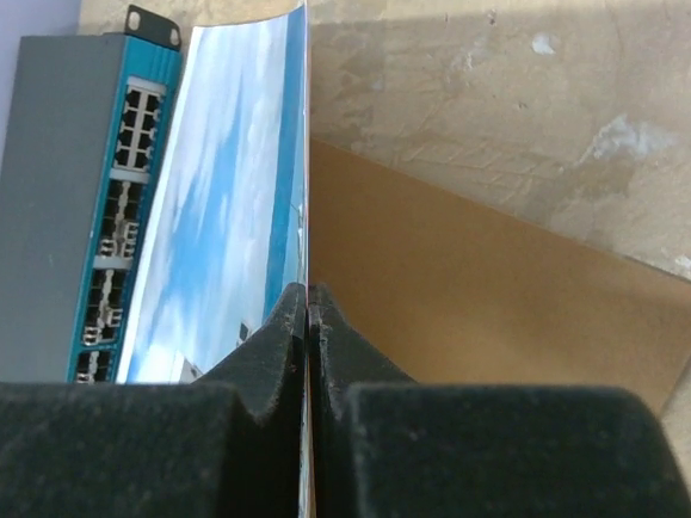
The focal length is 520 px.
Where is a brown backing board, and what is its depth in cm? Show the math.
Pixel: (480, 297)
Edge pixels: (310, 238), (677, 378)
Size in the image = √((677 − 310)² + (378 − 238)²) = 393 px
Physical size ≈ 15.9 cm
Distance = focal length × physical size / size in the image = 520 × 15.9 / 393 = 21.0 cm
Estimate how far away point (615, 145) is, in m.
0.16
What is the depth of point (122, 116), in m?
0.36
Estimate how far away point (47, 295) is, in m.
0.43
